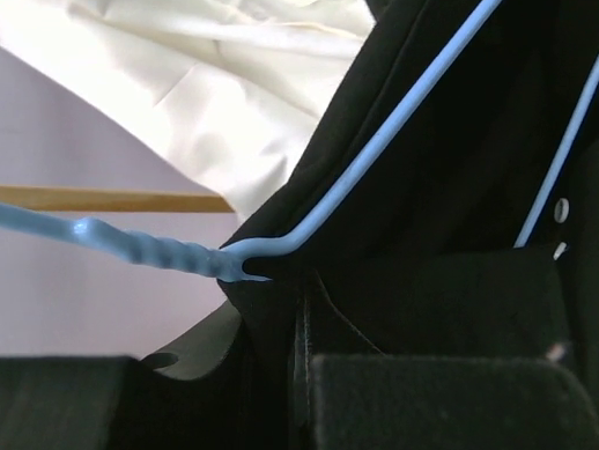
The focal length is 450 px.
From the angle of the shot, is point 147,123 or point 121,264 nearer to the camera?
point 147,123

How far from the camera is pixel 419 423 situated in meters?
0.03

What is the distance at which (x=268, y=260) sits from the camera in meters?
0.11

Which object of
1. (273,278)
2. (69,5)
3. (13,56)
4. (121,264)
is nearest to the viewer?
(273,278)

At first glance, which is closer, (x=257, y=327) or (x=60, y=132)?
(x=257, y=327)

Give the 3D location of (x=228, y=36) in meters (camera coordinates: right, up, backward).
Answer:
(-0.063, 0.168, -0.402)

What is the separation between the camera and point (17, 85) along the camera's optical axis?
482 millimetres

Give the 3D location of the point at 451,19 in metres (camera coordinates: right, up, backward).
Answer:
(0.040, 0.055, -0.119)

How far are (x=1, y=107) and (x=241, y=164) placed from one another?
26.8 centimetres

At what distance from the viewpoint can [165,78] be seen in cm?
42.8

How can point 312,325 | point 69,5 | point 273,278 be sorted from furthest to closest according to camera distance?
point 69,5 > point 273,278 > point 312,325

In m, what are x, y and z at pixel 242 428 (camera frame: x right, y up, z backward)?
(-0.007, -0.024, -0.053)

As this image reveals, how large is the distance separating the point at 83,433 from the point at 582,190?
195 millimetres

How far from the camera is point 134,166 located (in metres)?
0.58

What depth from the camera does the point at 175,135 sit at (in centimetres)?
43.4

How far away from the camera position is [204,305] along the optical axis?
2.220 ft

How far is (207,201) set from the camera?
40.4 cm

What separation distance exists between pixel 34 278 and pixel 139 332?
152 millimetres

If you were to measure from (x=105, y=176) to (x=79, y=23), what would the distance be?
0.20m

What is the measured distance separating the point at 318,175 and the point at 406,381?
0.08 m

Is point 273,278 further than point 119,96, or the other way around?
point 119,96

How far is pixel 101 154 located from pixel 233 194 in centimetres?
22.9

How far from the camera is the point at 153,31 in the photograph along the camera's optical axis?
0.42 metres
